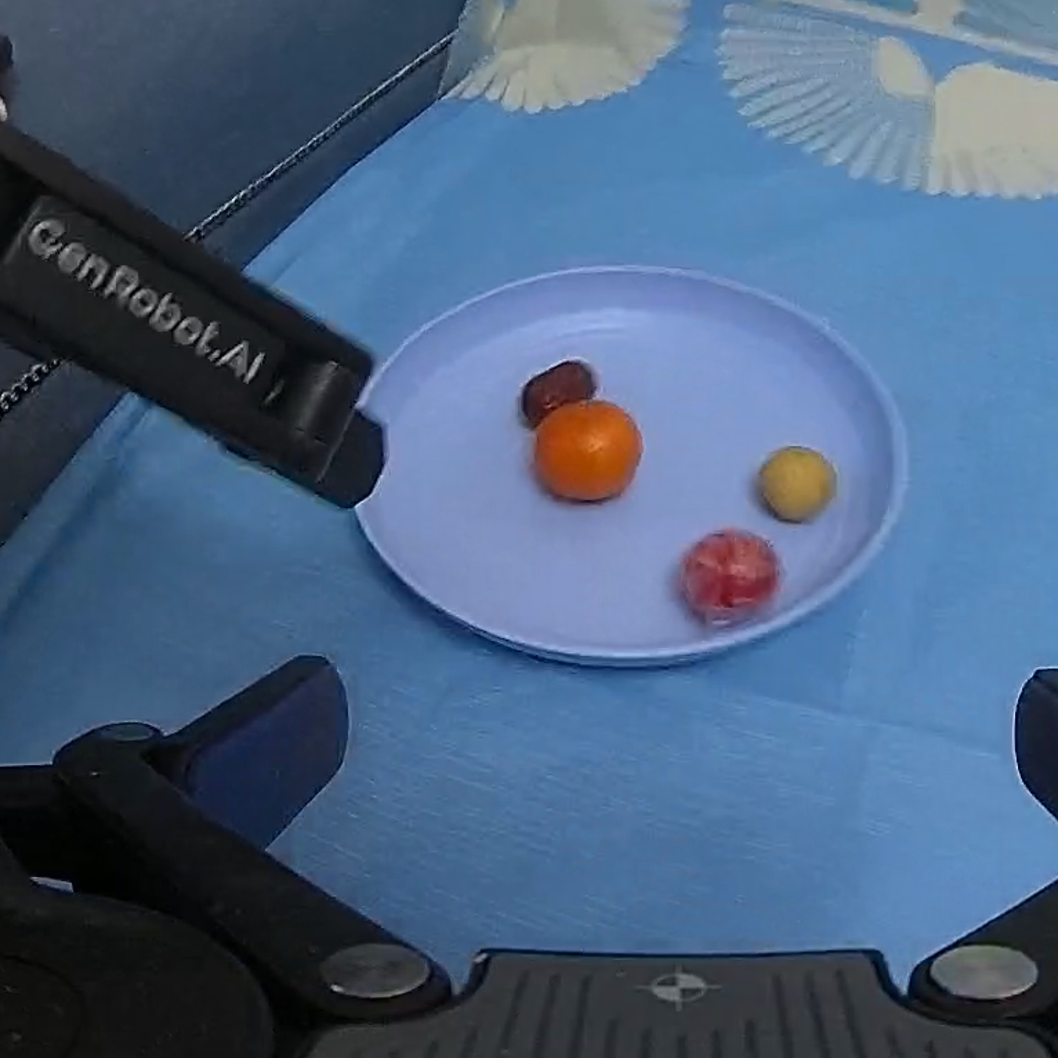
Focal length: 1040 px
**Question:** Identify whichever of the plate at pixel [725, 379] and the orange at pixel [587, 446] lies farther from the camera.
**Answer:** The plate.

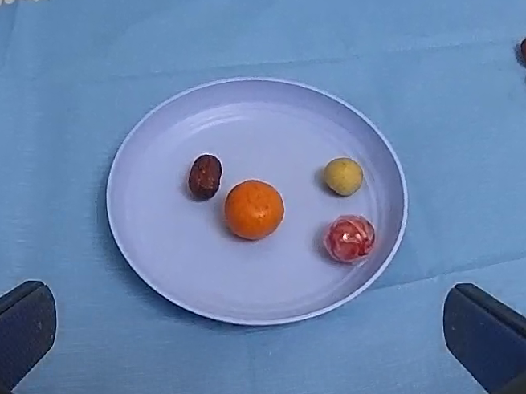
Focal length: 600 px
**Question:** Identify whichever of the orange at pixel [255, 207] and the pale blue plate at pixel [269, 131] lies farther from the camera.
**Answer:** The pale blue plate.

